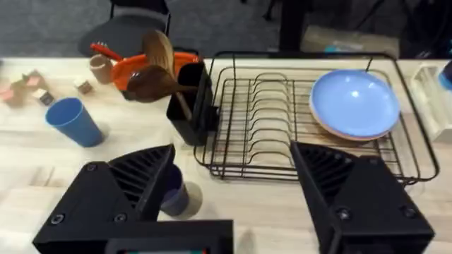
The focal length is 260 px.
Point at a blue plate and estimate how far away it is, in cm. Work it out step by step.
Location: (353, 105)
Opposite edges: (309, 105), (399, 105)
Size in the image = 399 - 309 = 90 px
Real size ≈ 17.9 cm
Depth = focal length · real size / size in the image = 260 · 17.9 / 90 = 51.7 cm
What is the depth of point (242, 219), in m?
0.48
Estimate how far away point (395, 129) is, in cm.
55.5
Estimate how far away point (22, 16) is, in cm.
267.6
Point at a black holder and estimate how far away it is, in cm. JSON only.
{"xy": [189, 99], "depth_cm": 54.3}
